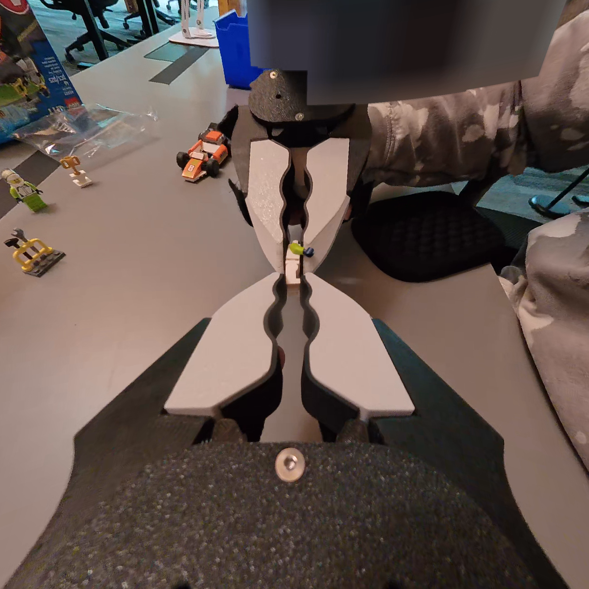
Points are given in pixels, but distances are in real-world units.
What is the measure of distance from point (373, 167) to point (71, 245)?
331mm

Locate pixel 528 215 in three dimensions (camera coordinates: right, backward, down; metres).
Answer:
(1.604, -1.693, -0.539)

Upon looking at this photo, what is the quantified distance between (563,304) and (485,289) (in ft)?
0.22

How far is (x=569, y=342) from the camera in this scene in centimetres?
20.1

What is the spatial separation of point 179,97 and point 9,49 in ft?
0.85

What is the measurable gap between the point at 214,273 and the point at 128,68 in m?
0.70

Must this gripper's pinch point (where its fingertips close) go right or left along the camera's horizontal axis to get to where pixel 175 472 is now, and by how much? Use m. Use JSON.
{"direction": "left", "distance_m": 0.022}

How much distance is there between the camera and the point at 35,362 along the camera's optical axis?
0.19m

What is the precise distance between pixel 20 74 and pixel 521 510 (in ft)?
2.30

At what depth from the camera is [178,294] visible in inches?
9.37

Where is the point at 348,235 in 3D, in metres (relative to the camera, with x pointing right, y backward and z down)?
(0.068, -0.308, -0.074)

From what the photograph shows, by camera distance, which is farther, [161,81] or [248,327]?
[161,81]

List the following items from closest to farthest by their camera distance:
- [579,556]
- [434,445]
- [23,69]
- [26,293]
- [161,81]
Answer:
[434,445], [579,556], [26,293], [23,69], [161,81]

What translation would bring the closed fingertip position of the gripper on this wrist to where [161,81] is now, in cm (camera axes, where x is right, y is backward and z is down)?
(-30.3, -42.2, -47.8)

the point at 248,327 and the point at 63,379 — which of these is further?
the point at 63,379

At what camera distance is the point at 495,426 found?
19.6 centimetres

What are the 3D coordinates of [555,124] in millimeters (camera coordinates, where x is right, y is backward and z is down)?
(264, -251, -173)

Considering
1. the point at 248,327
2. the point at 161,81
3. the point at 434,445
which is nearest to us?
the point at 434,445

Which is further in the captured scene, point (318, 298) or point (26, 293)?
point (26, 293)

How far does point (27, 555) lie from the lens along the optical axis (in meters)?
0.14

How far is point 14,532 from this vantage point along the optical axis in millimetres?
140

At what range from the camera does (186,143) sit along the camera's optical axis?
40.3 cm

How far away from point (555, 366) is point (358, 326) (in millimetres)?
227

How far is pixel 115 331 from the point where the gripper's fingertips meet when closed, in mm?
172

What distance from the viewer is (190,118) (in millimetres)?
462

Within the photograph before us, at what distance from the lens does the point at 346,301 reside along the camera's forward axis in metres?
0.10

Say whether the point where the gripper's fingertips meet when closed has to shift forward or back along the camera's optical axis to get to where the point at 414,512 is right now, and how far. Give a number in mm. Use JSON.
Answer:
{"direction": "back", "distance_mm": 100}
